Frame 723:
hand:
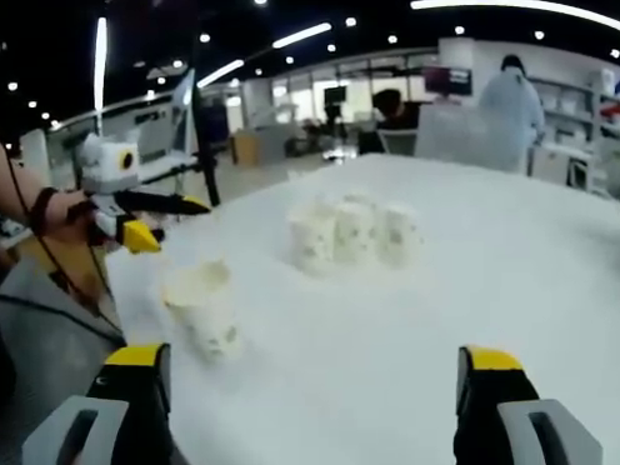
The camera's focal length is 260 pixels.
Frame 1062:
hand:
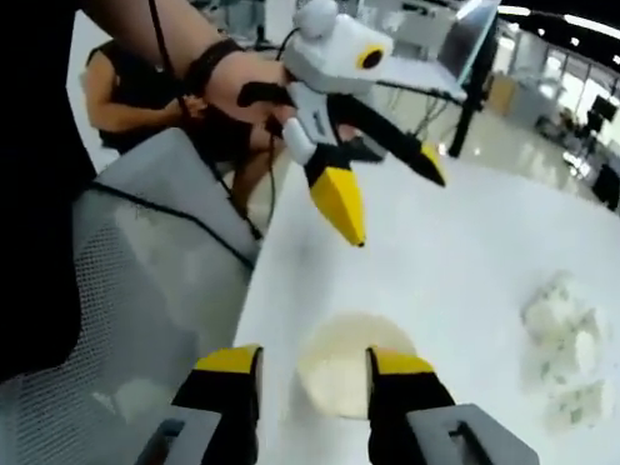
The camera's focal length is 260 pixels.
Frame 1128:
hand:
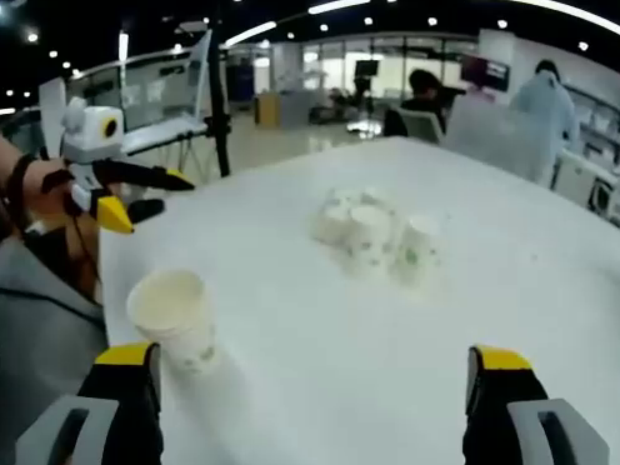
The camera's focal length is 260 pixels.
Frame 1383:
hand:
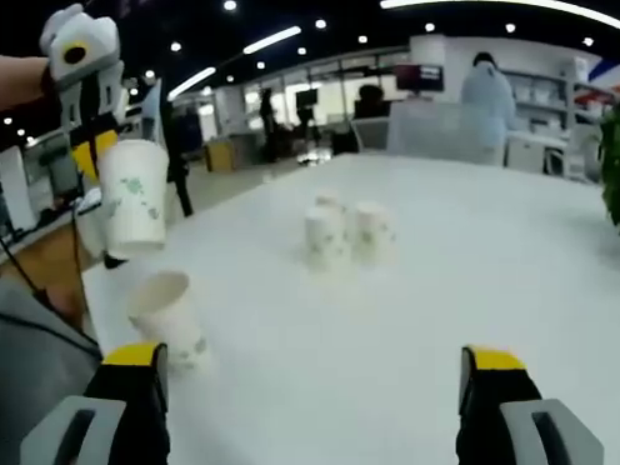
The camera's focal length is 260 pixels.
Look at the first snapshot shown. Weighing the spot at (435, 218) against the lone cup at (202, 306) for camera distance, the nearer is the lone cup at (202, 306).
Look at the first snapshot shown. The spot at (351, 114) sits 5203 millimeters from the camera.
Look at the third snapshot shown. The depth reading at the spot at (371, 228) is 305 millimeters.
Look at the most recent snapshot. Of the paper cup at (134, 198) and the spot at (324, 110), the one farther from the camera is the spot at (324, 110).
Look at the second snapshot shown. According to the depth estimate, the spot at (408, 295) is 276 millimeters from the camera.
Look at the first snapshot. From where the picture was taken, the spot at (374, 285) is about 344 millimeters away.
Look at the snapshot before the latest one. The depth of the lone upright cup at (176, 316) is 178 millimeters.
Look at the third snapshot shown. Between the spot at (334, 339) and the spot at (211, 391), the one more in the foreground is the spot at (211, 391).
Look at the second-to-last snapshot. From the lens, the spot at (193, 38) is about 4306 millimeters away.
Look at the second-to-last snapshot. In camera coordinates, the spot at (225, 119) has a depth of 719 millimeters.
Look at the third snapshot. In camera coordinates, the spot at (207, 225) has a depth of 467 millimeters.
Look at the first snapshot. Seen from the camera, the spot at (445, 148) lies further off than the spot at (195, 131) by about 262 millimeters.
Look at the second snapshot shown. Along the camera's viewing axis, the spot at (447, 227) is 358 millimeters out.
